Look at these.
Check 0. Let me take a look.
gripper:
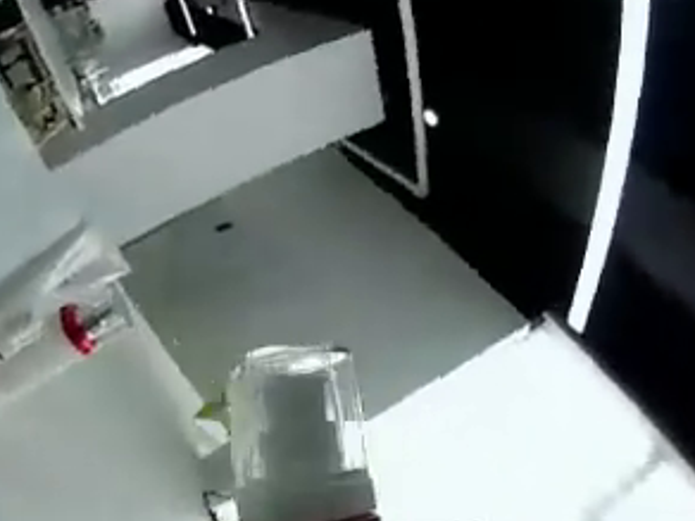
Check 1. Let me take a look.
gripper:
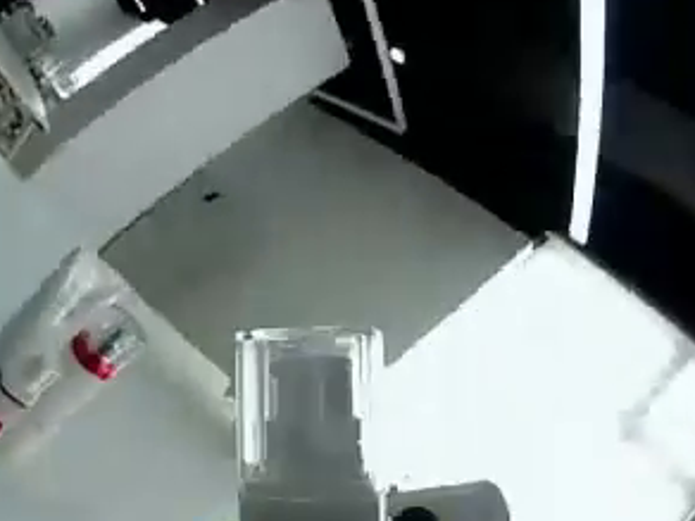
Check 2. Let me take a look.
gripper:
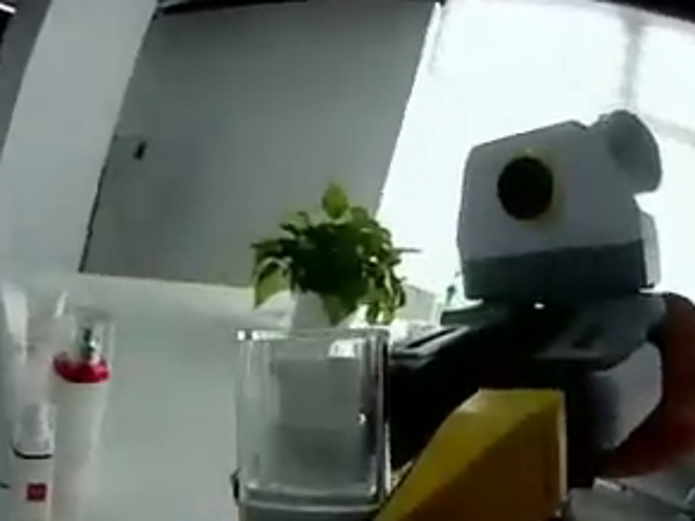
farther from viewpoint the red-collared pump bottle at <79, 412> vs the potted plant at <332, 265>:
the potted plant
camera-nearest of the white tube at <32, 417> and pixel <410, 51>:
the white tube at <32, 417>
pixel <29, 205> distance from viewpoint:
2.30 m
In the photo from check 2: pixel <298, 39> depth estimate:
2.96 m
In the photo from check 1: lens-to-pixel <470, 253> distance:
2.96 m
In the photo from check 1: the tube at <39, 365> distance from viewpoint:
0.29 m
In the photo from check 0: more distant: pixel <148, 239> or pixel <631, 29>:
pixel <148, 239>
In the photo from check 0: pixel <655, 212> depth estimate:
2.07 m
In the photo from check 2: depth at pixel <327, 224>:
1.17 m
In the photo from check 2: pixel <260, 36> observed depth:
3.08 m
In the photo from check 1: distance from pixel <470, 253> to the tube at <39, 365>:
2.84 m
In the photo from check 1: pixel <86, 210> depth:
2.58 m
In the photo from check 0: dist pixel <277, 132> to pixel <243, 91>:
0.35 m
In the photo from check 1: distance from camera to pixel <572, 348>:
2.51 m
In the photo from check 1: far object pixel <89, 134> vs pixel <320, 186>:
pixel <320, 186>
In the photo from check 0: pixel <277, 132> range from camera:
2.95 m
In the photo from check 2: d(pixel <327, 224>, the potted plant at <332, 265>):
0.11 m
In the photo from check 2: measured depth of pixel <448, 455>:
0.08 m
